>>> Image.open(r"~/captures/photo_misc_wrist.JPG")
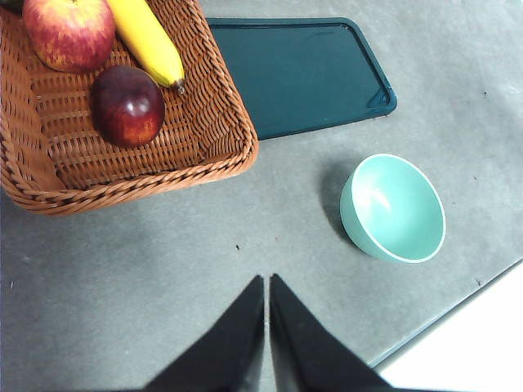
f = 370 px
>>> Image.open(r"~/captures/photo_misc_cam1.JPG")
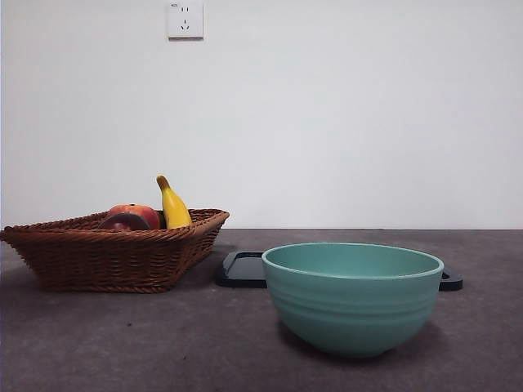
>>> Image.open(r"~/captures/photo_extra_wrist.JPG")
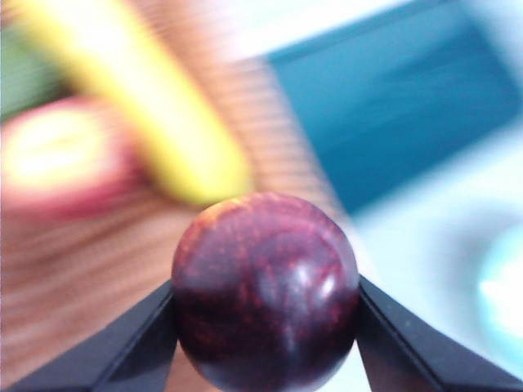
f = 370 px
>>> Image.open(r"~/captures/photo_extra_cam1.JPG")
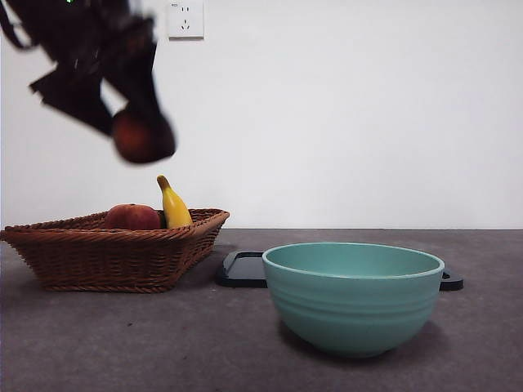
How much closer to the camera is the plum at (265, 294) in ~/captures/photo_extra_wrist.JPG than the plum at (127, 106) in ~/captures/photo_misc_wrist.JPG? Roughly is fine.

8 in

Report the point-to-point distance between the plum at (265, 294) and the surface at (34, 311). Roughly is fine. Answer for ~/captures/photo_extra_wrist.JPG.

8 in

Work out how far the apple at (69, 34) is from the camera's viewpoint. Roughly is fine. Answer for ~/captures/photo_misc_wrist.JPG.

12 in

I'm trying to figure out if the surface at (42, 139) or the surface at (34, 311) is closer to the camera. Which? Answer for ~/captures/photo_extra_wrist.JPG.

The surface at (42, 139)

